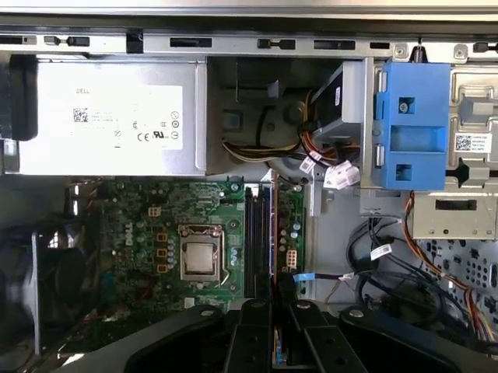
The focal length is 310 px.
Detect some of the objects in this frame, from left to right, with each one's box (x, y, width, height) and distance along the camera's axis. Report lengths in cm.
1. black cooling fan: [0, 219, 98, 152]; 22.8 cm
2. green motherboard: [64, 178, 241, 175]; 35.8 cm
3. multicolored wire bundle: [223, 91, 136, 76]; 33.2 cm
4. black cable: [315, 270, 117, 40]; 36.0 cm
5. blue plastic drive bracket: [375, 62, 76, 128]; 19.9 cm
6. multicolored wire bundle: [403, 191, 92, 151]; 27.3 cm

